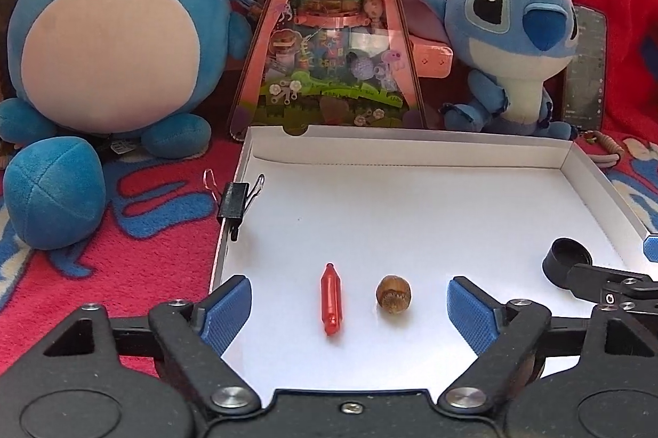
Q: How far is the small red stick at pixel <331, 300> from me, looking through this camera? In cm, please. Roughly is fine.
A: 21 cm
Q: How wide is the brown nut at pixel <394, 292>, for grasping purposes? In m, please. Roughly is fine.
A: 0.02 m
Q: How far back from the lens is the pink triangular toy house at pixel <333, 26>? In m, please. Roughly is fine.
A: 0.32 m
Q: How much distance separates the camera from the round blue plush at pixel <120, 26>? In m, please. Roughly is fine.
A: 0.23 m
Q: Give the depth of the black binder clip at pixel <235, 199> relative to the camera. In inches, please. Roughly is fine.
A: 9 in
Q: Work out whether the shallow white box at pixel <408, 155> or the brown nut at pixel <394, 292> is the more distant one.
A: the shallow white box
